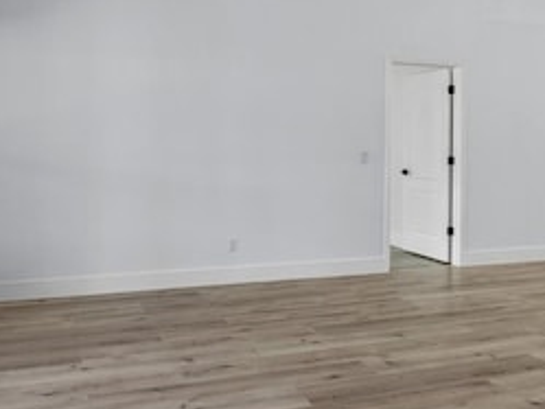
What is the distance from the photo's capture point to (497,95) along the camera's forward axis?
6.40 meters

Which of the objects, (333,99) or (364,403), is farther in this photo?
(333,99)

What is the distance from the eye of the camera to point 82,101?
483 cm

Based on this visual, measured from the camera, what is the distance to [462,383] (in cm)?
332

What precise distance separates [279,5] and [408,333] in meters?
3.02

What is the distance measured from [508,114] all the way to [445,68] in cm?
86

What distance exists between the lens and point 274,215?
5531 mm

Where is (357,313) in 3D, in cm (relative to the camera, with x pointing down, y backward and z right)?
(79, -462, 62)

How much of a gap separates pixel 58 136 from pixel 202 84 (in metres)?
1.29

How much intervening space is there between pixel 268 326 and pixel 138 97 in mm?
2182

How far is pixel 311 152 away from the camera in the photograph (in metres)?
5.60

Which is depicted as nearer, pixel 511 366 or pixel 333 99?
pixel 511 366

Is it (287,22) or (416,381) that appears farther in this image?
(287,22)

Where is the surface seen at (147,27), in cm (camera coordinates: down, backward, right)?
(-151, -497, -106)

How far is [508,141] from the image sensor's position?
648 cm

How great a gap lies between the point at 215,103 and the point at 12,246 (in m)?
2.03

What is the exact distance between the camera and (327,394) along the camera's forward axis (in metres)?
3.15

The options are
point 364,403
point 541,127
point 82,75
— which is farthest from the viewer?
point 541,127

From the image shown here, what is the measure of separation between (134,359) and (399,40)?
13.0 feet

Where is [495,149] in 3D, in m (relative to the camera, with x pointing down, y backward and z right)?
(-0.60, -6.43, 2.32)

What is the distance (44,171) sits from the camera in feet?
15.6

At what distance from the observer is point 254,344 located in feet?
12.8

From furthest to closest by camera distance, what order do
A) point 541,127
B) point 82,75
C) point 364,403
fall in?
point 541,127 → point 82,75 → point 364,403
